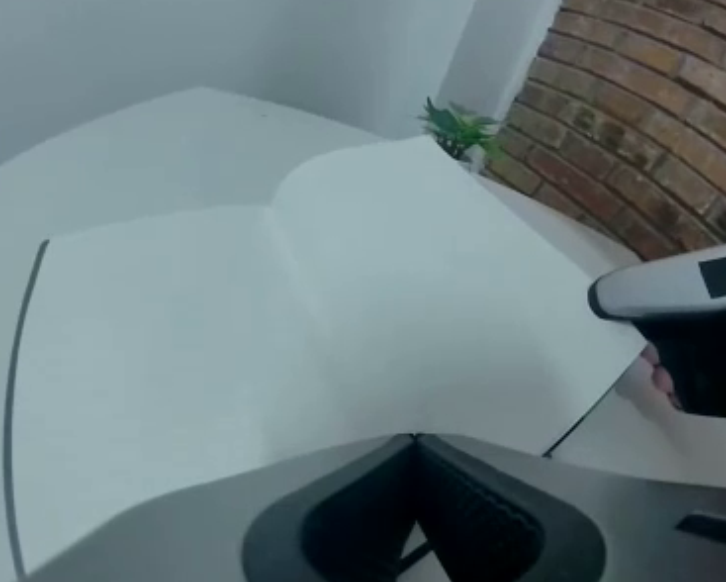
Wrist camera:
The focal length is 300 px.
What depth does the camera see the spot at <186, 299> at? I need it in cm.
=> ~14.2 cm.
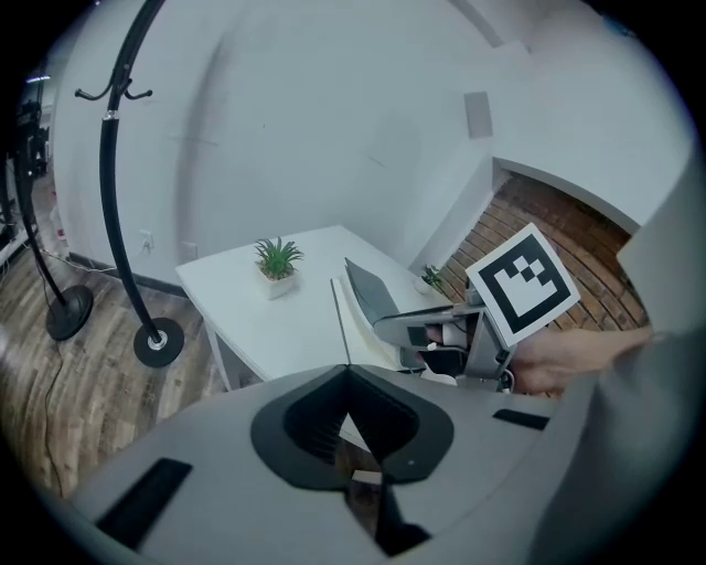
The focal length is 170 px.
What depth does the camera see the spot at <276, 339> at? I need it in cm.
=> ~20.1 cm.
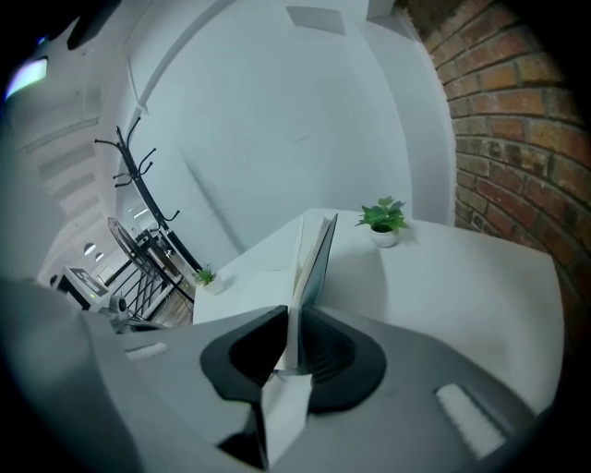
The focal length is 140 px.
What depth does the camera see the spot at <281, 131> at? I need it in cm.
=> ~57.8 cm.
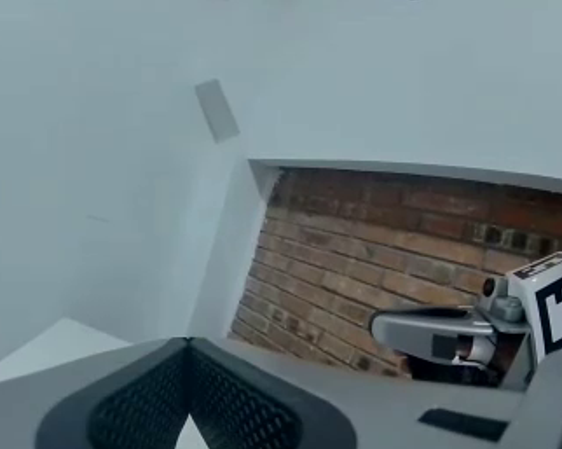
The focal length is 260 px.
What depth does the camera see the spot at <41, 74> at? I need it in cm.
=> ~46.4 cm.
